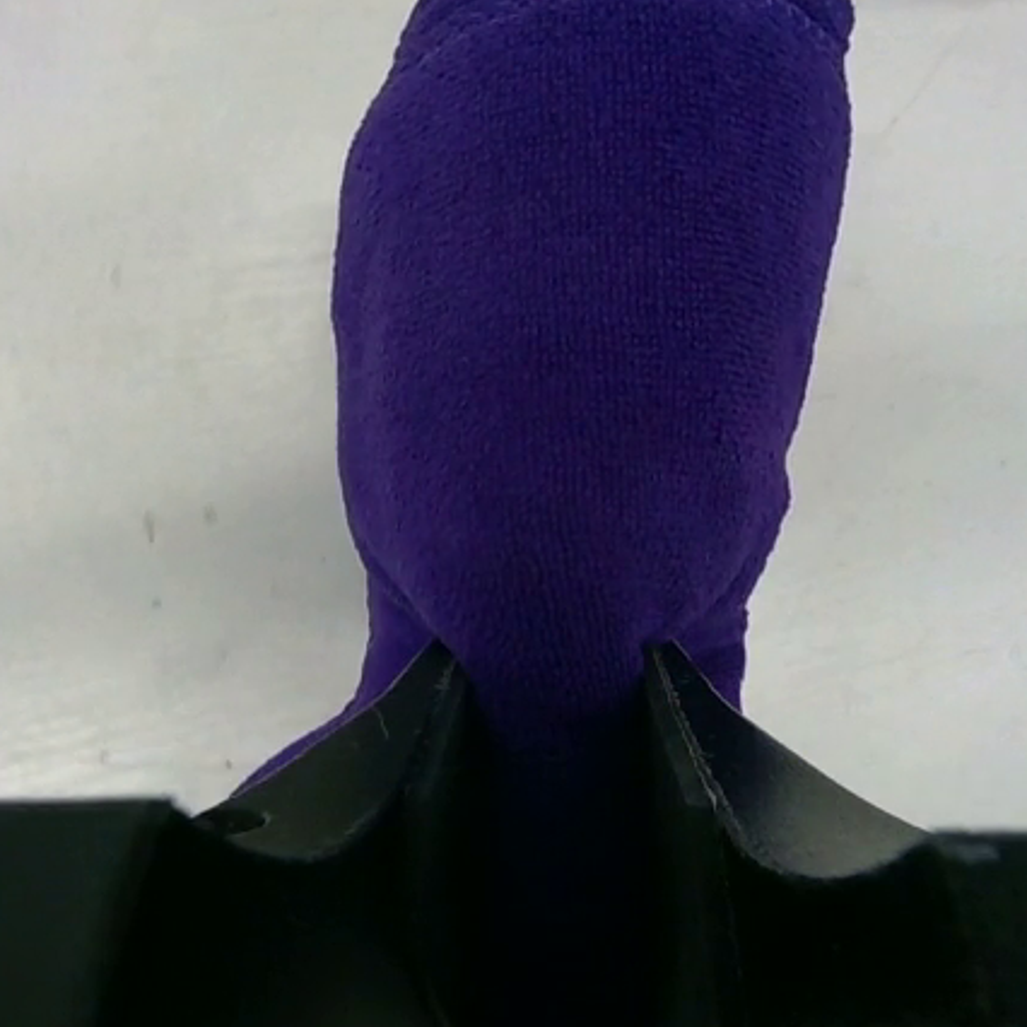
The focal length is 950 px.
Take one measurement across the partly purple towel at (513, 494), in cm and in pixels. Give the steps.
True size ≈ 5.8 cm
Edge pixels: (340, 463), (772, 541)
Size in the image = sqrt((772 - 340)^2 + (541 - 463)^2) = 439 px
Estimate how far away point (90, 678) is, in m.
0.25
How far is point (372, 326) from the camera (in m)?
0.12
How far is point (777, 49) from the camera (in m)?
0.11
